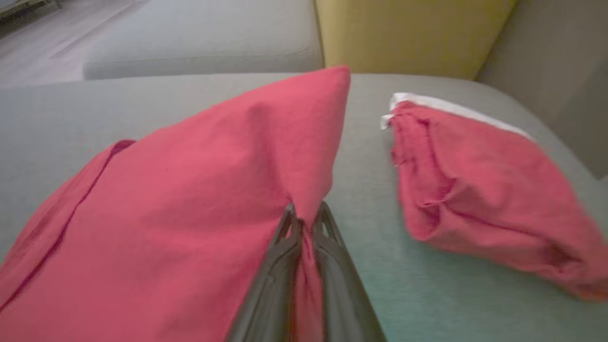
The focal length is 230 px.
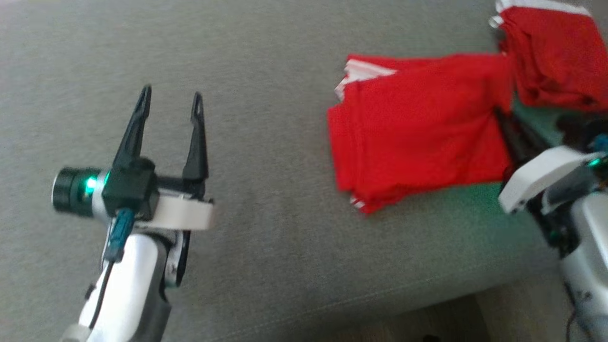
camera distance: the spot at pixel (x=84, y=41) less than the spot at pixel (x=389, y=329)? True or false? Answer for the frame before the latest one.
false
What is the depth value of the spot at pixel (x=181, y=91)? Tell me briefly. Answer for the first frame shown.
The depth at the spot at pixel (x=181, y=91) is 31.0cm.
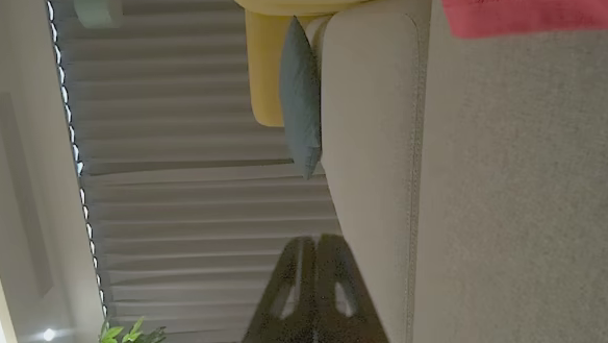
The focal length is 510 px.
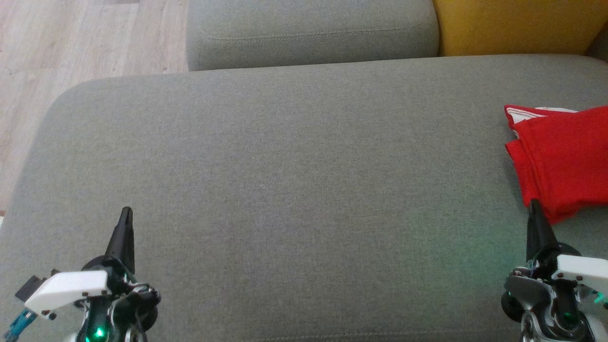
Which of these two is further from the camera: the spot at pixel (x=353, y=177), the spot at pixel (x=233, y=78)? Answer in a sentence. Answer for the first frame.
Seen from the camera, of the spot at pixel (x=353, y=177) and the spot at pixel (x=233, y=78) the further one is the spot at pixel (x=233, y=78).
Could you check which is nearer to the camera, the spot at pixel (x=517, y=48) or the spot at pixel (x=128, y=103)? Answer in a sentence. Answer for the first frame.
Between the spot at pixel (x=128, y=103) and the spot at pixel (x=517, y=48), the nearer to the camera turns out to be the spot at pixel (x=128, y=103).
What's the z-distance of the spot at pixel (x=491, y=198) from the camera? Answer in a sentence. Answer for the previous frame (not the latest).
The z-distance from the camera to the spot at pixel (x=491, y=198) is 27.0cm.
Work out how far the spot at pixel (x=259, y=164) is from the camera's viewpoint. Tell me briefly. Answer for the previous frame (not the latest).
The depth of the spot at pixel (x=259, y=164) is 400.3cm.
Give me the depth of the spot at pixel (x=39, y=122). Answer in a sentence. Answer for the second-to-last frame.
The camera sees the spot at pixel (x=39, y=122) at a depth of 385.7cm.
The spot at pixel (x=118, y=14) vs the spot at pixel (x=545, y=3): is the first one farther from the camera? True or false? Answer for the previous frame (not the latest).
true
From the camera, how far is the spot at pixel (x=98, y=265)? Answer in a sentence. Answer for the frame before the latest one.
Measured from the camera, the spot at pixel (x=98, y=265) is 418.7cm away.
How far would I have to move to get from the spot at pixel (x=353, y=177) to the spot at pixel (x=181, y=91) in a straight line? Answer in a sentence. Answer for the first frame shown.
The distance of the spot at pixel (x=353, y=177) from the spot at pixel (x=181, y=91) is about 26.1cm.
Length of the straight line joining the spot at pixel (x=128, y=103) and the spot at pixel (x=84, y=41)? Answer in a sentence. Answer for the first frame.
As the crow flies, the spot at pixel (x=128, y=103) to the spot at pixel (x=84, y=41) is 192.6cm.
